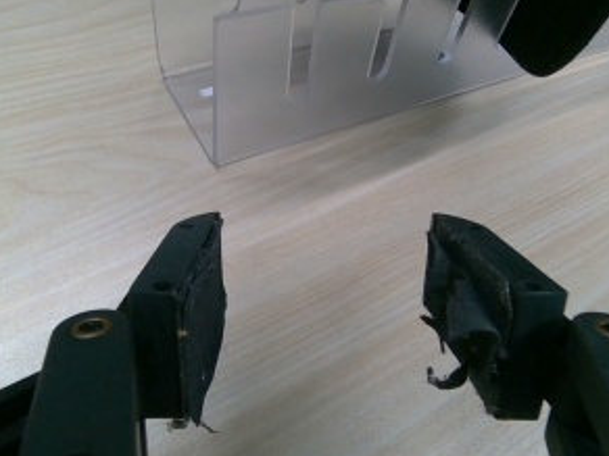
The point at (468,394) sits 153 mm from the camera.
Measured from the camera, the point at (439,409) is 149 mm away.
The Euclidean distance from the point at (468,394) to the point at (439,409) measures 12 mm.
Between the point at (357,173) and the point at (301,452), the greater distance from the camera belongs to the point at (357,173).
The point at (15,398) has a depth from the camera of 65 mm.
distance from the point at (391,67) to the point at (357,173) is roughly 47 mm
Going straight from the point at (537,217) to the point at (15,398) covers 206 mm.
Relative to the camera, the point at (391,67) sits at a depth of 192 mm.
